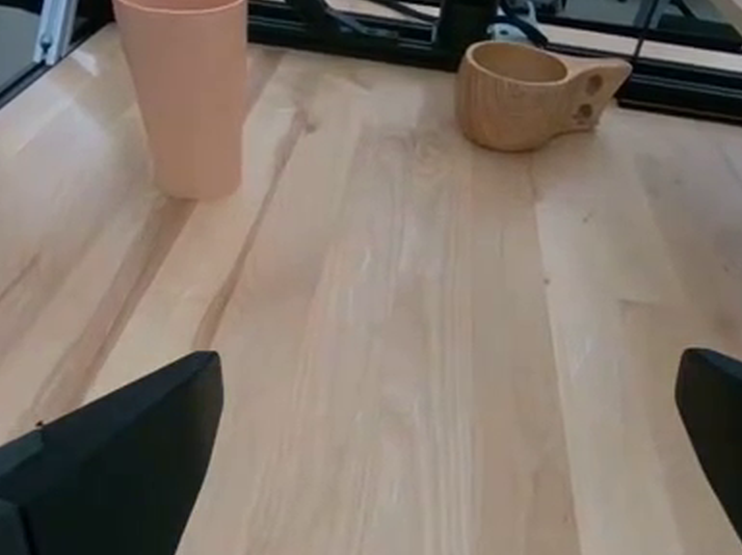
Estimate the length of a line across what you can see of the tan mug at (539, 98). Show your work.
Actual span ≈ 8.4 cm
Endpoints: (531, 150), (547, 53)
Span in the image = sqrt((547 - 531)^2 + (150 - 53)^2) = 98 px
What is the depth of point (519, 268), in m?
0.406
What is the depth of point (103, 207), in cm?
40.6
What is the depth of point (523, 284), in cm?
39.5
